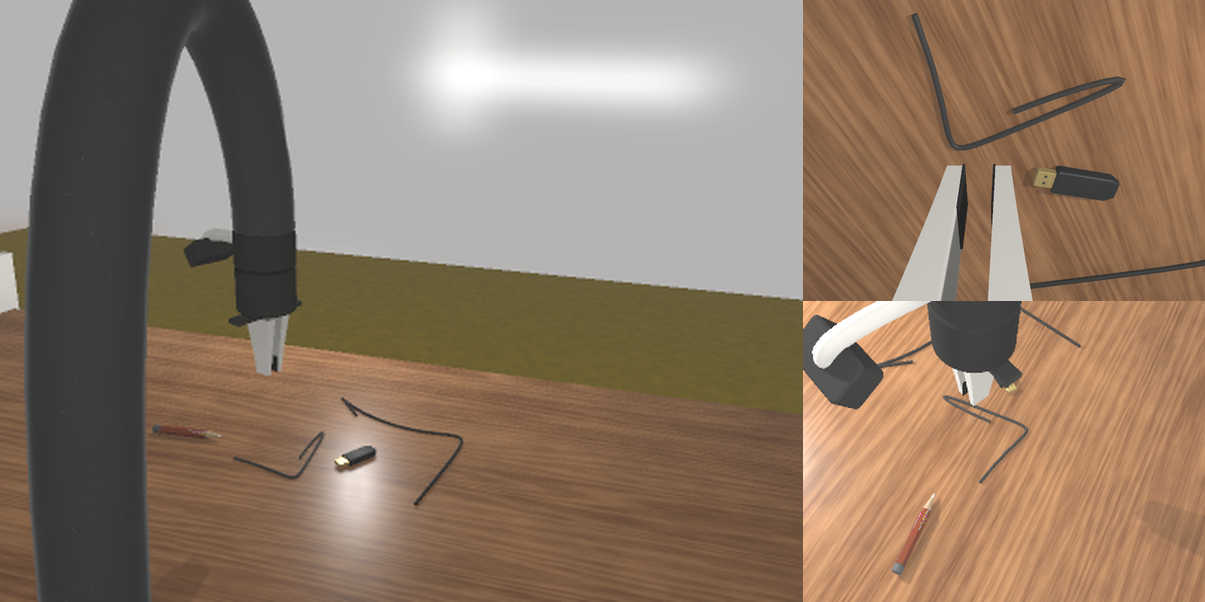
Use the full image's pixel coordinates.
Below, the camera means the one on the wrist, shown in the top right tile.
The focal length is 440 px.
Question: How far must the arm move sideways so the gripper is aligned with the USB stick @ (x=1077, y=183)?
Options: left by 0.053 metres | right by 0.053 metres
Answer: right by 0.053 metres

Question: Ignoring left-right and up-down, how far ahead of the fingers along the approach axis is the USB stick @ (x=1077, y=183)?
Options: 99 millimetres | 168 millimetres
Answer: 99 millimetres

